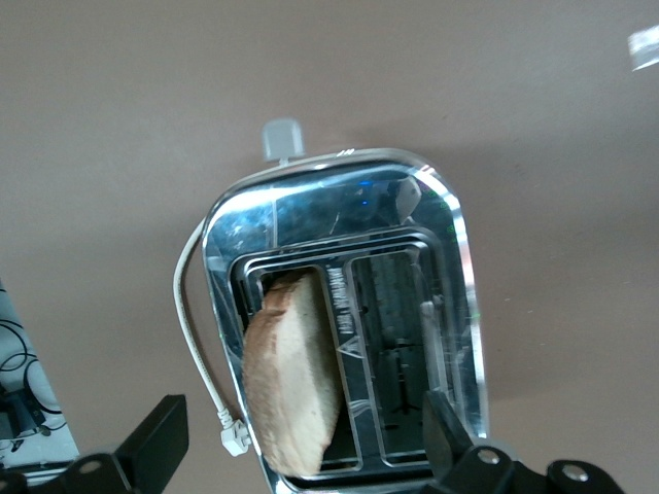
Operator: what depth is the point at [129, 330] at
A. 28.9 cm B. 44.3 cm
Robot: B
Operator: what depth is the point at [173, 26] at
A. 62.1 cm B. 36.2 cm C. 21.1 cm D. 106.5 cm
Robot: B
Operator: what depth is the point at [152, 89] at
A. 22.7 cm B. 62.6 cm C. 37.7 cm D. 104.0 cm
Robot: C
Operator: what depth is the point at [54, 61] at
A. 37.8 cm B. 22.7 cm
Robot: A
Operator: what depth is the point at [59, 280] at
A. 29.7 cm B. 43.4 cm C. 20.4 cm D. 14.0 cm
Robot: B
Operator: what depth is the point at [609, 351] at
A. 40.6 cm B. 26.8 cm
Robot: A
